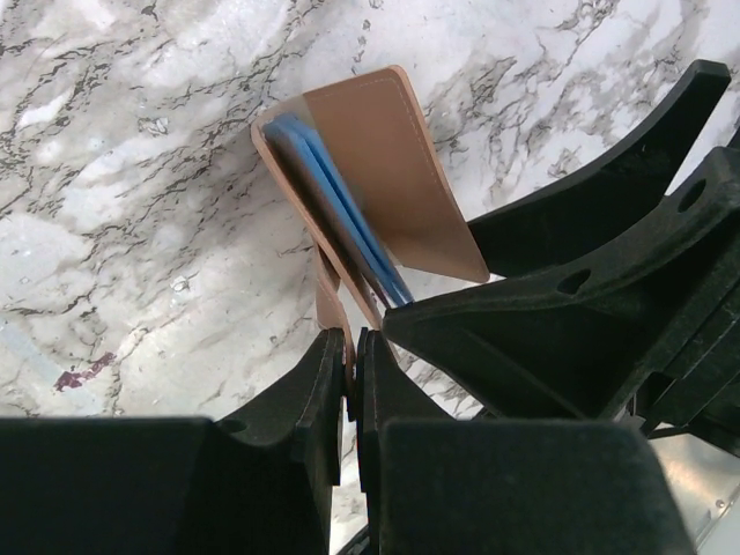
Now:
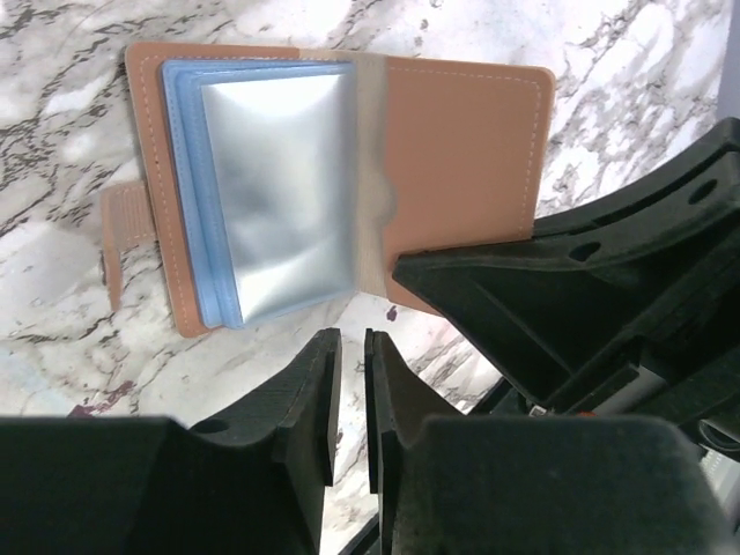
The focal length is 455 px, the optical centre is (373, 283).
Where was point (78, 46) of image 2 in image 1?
[41, 71]
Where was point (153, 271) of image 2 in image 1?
[122, 255]
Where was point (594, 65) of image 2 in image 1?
[579, 46]
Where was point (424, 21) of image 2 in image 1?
[366, 21]
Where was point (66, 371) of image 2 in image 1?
[53, 341]
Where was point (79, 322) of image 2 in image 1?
[61, 298]
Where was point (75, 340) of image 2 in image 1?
[59, 314]
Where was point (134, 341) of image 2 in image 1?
[111, 317]
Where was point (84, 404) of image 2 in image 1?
[71, 370]
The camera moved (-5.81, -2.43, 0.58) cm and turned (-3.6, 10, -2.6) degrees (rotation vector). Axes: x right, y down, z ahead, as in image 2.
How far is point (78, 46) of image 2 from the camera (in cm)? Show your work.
Same point in image 1: (41, 71)
Lens distortion: small
Without the rotation = (41, 71) rotated by (3.6, -10, 2.6) degrees = (-103, -25)
Shift in x = -103 - 78 = -181 px
Pixels from centre = -103 - 373 = -476 px
Depth = (focal length * move right - pixels from centre * move ahead) / shift = (455 * (-5.81) - (-476) * 0.58) / (-181) = (-2643.55 - (-276.08)) / (-181) = -2367.47 / (-181) = 13.1 cm
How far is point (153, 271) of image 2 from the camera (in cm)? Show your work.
Same point in image 1: (122, 255)
Lens distortion: small
Without the rotation = (122, 255) rotated by (3.6, -10, 2.6) degrees = (6, 206)
Shift in x = 6 - 153 = -147 px
Pixels from centre = 6 - 373 = -367 px
Depth = (focal length * move right - pixels from centre * move ahead) / shift = (455 * (-5.81) - (-367) * 0.58) / (-147) = (-2643.55 - (-212.86)) / (-147) = -2430.69 / (-147) = 16.5 cm
